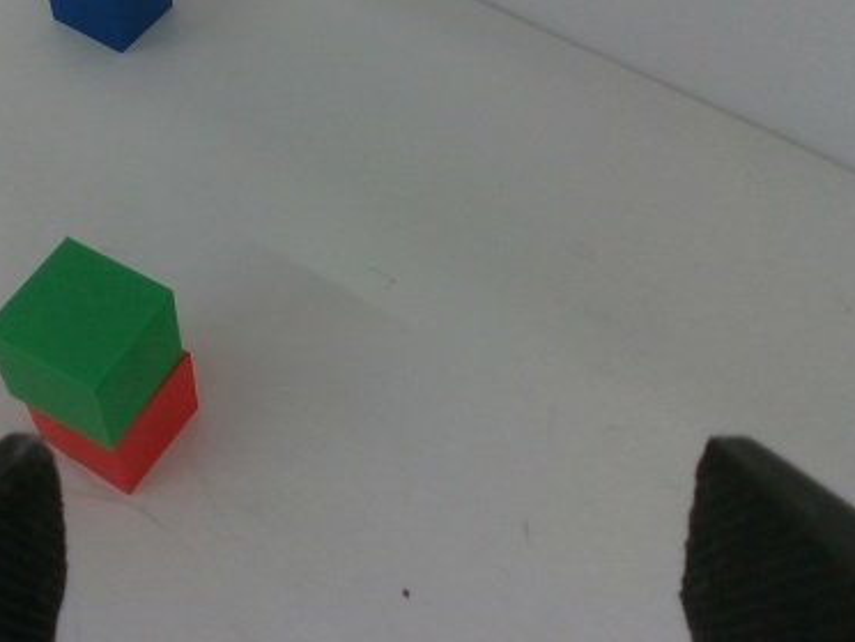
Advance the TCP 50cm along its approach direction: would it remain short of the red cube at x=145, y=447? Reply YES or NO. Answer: NO.
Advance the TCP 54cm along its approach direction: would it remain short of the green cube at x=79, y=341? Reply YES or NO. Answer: NO.
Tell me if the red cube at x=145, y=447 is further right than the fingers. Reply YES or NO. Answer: NO.
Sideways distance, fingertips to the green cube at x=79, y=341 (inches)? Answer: Left by 3.8in.
